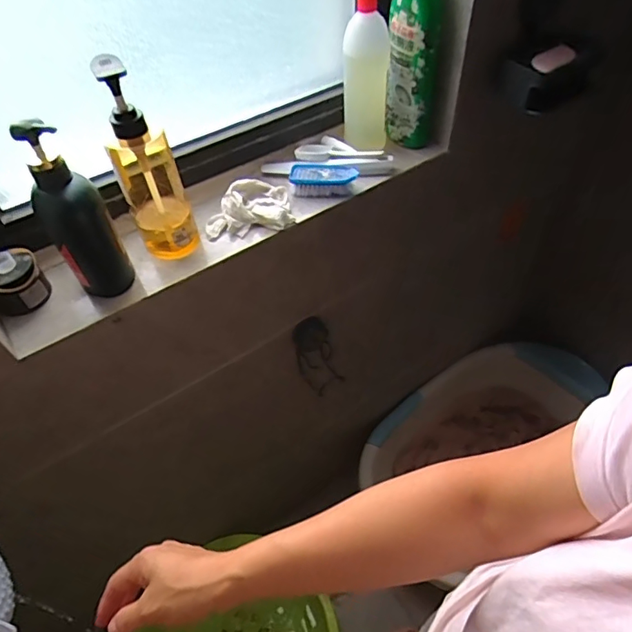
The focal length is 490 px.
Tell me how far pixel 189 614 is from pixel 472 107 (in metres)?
0.707

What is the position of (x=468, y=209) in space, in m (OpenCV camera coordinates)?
(0.311, -0.214, 1.004)

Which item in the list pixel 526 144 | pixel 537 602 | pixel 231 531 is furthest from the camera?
pixel 231 531

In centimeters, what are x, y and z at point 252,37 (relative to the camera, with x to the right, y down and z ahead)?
(-8.0, -35.1, 64.5)

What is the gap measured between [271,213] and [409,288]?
0.463 m

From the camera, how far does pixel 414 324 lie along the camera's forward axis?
114.5cm

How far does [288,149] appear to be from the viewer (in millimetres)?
758

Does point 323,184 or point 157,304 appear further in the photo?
point 323,184

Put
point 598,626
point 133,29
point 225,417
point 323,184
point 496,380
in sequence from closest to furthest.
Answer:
1. point 598,626
2. point 133,29
3. point 323,184
4. point 225,417
5. point 496,380

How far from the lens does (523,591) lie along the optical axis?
0.277m

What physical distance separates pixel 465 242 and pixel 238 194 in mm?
638

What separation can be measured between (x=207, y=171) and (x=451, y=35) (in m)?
0.367

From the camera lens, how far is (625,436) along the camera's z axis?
9.61 inches

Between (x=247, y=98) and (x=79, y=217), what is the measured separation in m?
0.301

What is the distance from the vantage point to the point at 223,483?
104.5 centimetres

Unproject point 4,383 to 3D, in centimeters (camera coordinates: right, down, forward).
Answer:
(-34.8, 7.6, 55.4)

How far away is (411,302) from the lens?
1.079m

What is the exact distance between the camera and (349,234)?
0.785 metres

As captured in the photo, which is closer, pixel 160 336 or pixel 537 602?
pixel 537 602

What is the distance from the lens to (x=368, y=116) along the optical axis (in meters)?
0.756

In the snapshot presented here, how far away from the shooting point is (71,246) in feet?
1.798

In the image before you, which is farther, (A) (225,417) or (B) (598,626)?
(A) (225,417)

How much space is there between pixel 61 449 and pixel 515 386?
4.097 feet
